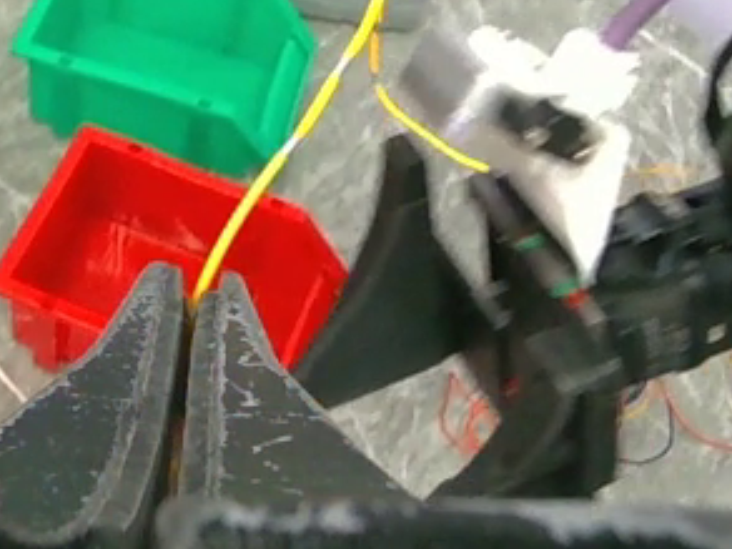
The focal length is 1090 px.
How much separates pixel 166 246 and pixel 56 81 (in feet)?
0.409

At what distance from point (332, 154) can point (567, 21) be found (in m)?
0.249

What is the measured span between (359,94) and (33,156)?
237 millimetres

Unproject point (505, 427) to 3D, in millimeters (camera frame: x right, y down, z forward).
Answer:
(40, 44, 332)

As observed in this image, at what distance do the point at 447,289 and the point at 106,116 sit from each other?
342 millimetres

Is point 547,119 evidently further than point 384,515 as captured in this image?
Yes

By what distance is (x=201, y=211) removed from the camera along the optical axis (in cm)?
63.8

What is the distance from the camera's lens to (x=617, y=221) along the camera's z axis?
36.5 cm

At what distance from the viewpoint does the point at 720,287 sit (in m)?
0.360

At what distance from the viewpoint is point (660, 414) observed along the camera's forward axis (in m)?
0.706

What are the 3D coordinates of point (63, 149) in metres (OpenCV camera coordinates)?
(-0.200, -0.083, 0.695)

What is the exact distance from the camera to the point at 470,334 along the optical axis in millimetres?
424

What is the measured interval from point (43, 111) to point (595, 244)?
463 mm

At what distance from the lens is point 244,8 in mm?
718

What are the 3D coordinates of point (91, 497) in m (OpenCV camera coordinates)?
(-0.019, 0.015, 0.075)

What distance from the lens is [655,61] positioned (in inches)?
34.07

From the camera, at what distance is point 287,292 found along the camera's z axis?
2.196 ft

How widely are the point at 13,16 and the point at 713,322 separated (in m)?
0.556

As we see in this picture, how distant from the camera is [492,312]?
0.396 meters
